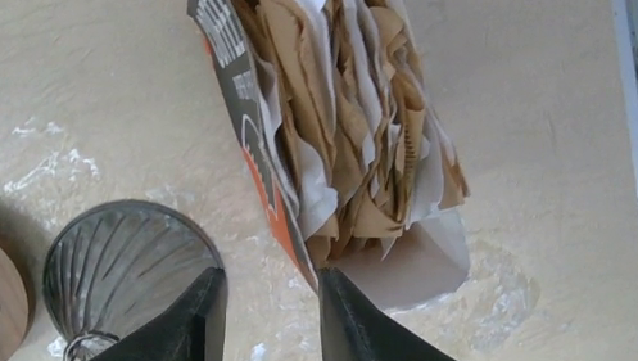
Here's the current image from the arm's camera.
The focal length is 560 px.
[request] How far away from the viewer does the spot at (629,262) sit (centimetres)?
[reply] 35.6
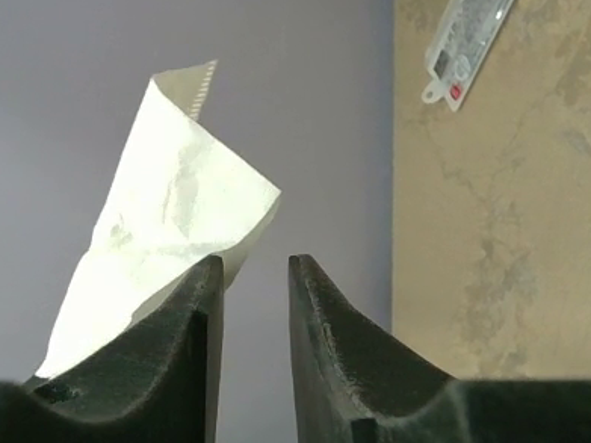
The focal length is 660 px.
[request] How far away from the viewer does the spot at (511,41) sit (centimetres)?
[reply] 54.9
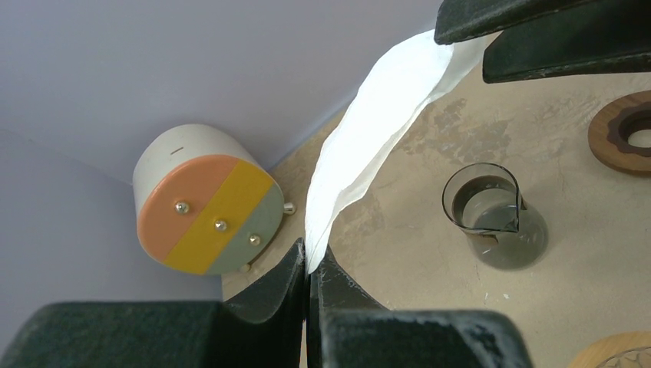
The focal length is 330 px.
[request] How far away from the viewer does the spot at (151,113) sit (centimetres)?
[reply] 62.6
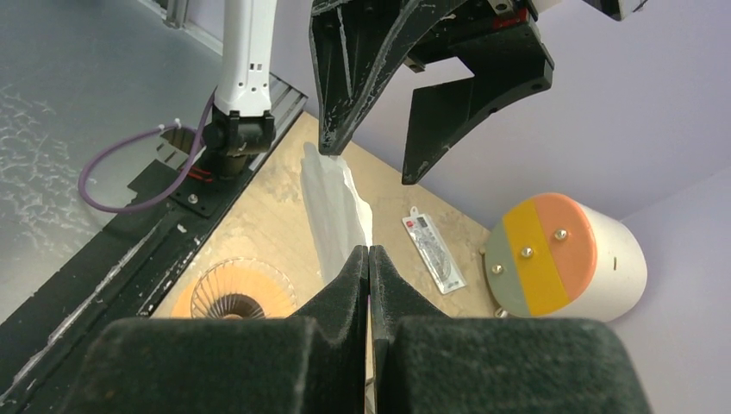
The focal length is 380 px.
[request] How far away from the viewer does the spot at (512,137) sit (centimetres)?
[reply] 77.4
